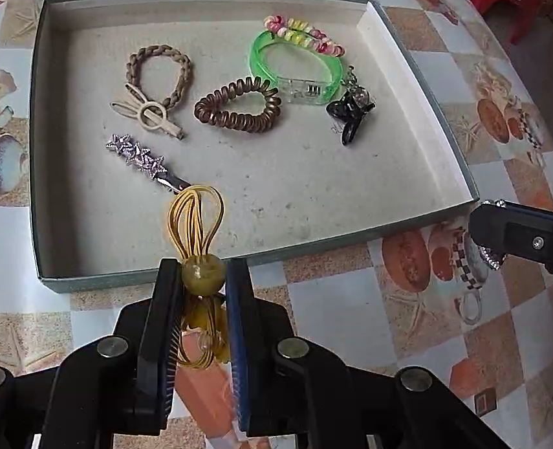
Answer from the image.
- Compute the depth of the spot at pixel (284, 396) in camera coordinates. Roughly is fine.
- The spot at pixel (284, 396) sits about 8 centimeters away.
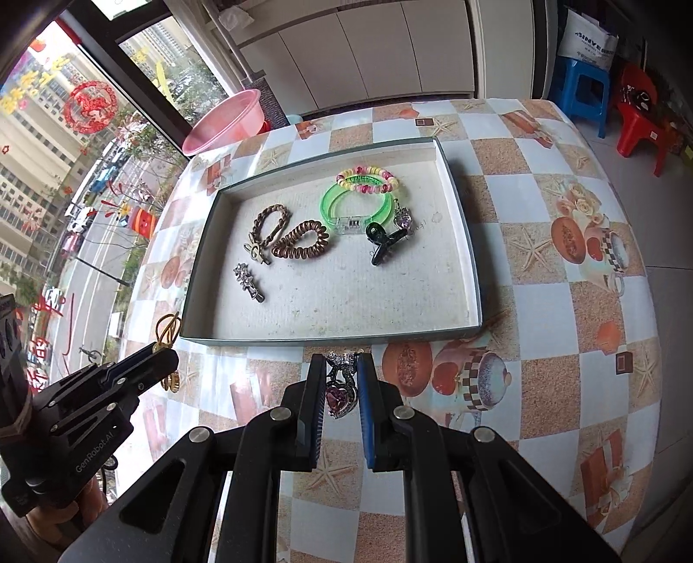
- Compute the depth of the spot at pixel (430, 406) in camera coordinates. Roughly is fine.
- The spot at pixel (430, 406) sits about 19 centimeters away.
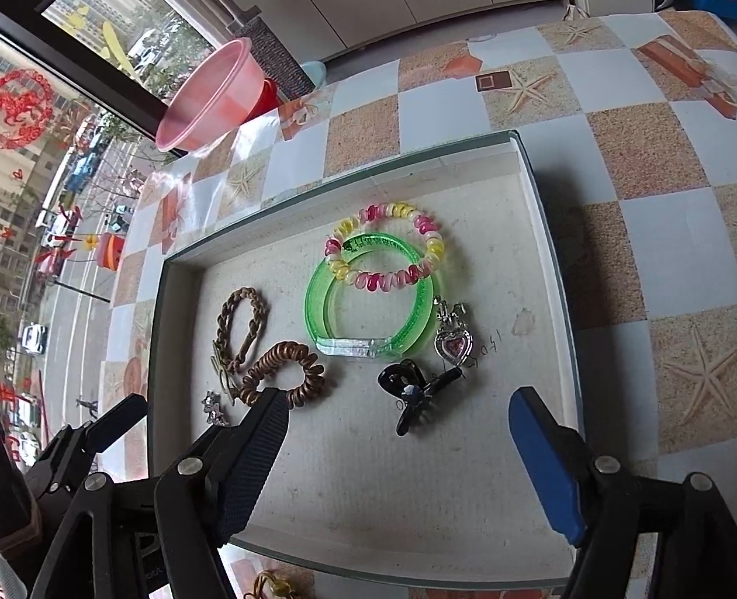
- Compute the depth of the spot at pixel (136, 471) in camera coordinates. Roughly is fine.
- The spot at pixel (136, 471) sits about 28 centimeters away.
